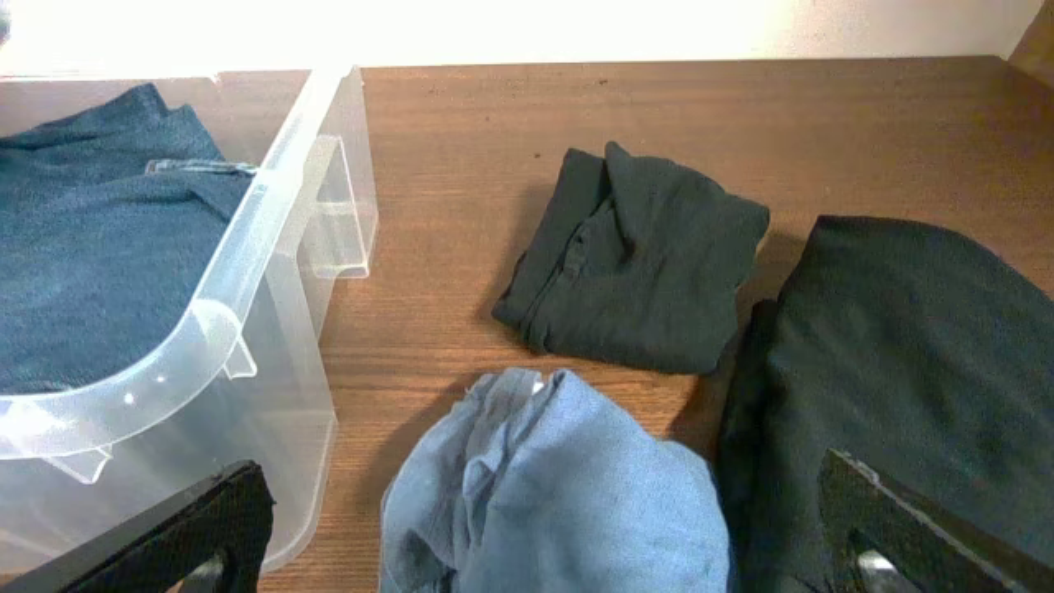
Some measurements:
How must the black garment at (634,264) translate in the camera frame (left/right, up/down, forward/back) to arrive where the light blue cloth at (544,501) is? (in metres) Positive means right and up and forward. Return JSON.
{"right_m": -0.052, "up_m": -0.083, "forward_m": -0.108}
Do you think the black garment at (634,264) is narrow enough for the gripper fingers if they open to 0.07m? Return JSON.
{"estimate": false}
